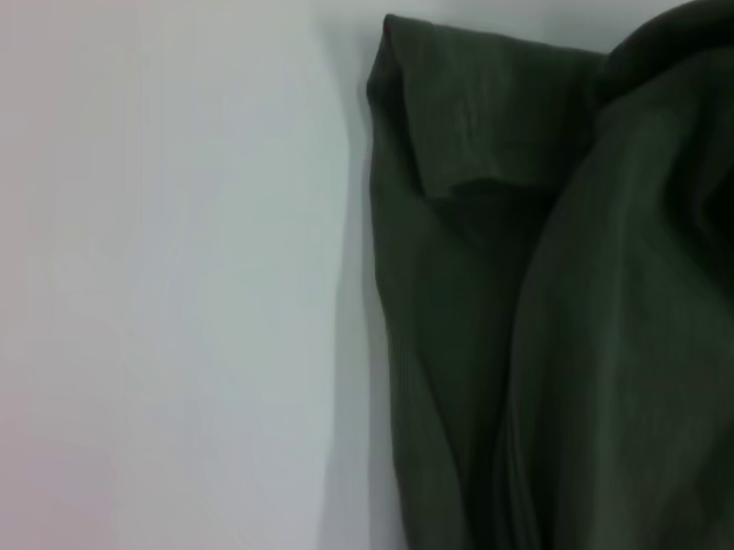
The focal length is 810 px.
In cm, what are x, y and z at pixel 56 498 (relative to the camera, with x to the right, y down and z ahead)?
(-6.9, 5.0, 18.0)

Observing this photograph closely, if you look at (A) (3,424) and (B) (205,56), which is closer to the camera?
(A) (3,424)

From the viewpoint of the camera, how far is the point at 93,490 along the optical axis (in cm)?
18.3

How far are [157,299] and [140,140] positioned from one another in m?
0.04

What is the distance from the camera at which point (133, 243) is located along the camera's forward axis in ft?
0.66

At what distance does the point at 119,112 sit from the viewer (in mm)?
205

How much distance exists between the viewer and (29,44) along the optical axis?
0.663 feet

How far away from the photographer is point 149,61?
21.2 cm

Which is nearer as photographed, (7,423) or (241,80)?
(7,423)

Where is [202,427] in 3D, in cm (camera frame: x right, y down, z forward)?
(-4.0, 3.7, 19.5)

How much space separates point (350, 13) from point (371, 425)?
122 millimetres

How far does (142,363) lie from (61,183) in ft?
0.16

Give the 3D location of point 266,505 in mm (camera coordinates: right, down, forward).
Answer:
(-24, 56, 195)

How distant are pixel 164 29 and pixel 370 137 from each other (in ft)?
0.21

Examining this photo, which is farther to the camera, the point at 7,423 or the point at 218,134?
the point at 218,134

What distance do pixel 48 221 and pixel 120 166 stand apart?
0.074ft

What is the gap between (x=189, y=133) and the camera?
21.0cm

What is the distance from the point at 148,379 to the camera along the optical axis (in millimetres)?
194

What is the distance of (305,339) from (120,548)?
0.07 m

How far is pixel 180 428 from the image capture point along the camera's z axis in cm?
19.3

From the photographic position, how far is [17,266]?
19.0 cm
